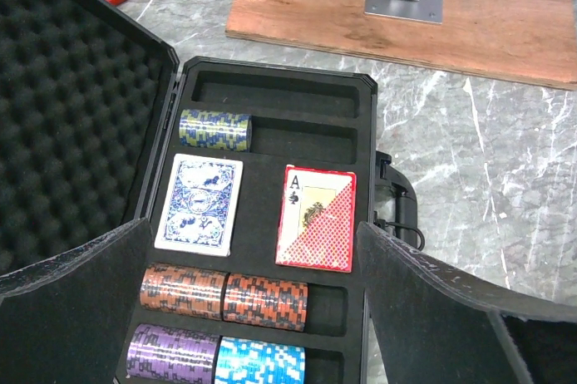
How far is the case seen at (54,96) displaced sideways from the gripper fingers, in millimeters? A rough figure will do.
Answer: left: 181
What forward advance puts the fingertips level with the case seen at (54,96), in millimeters? A rough figure will do. Leave out the unit.
Answer: 174
